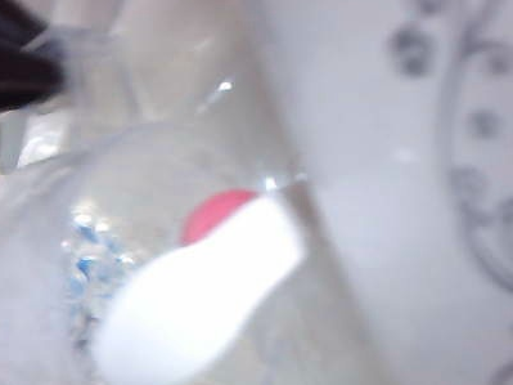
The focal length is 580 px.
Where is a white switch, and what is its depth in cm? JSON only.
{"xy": [198, 295], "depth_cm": 10.3}
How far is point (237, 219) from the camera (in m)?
0.109
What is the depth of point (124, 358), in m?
0.098
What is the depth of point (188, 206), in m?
0.132
